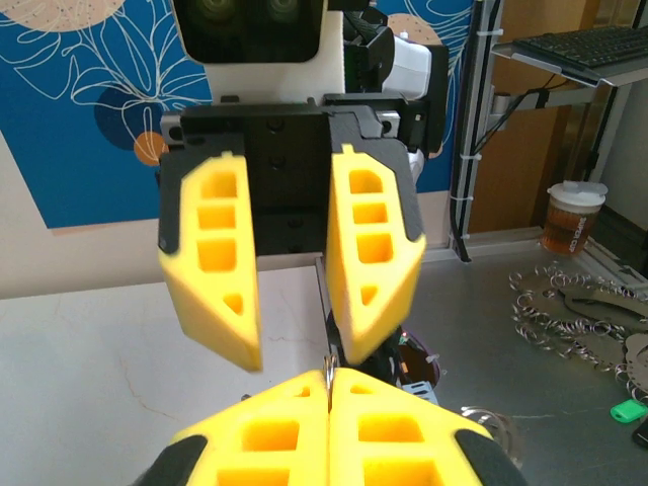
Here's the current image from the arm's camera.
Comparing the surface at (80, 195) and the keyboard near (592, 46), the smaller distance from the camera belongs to the keyboard near (592, 46).
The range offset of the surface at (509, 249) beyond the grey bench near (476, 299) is 120 millimeters.
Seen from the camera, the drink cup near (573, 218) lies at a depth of 748 millimeters.
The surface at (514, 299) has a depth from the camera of 690 millimeters.
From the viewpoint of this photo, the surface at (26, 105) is 629 millimeters away.
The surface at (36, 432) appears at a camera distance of 521 millimeters.
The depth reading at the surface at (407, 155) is 136 millimeters.
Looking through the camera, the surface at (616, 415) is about 496 millimeters away.
